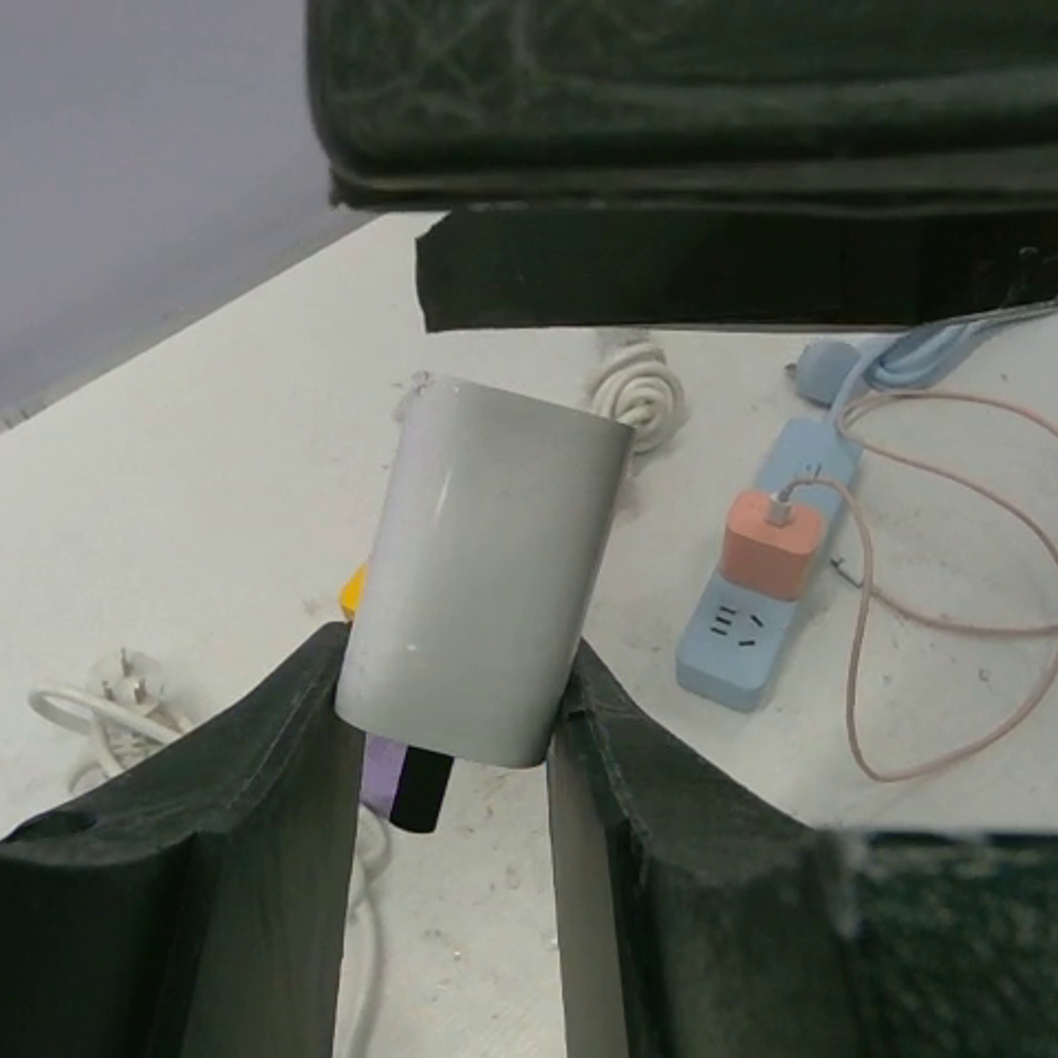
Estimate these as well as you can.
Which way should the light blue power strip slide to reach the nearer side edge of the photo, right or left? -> right
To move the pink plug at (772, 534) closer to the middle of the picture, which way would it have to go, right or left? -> left
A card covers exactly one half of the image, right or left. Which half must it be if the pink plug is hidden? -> right
